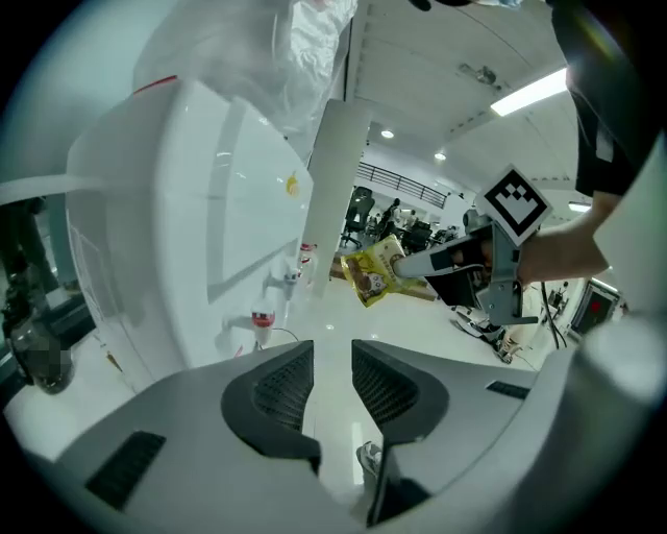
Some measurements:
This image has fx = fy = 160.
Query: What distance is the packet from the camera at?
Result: Approximately 221 mm.
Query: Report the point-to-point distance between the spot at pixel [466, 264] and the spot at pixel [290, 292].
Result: Around 269 mm.
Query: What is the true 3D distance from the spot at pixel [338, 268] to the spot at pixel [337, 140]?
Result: Just about 1732 mm.
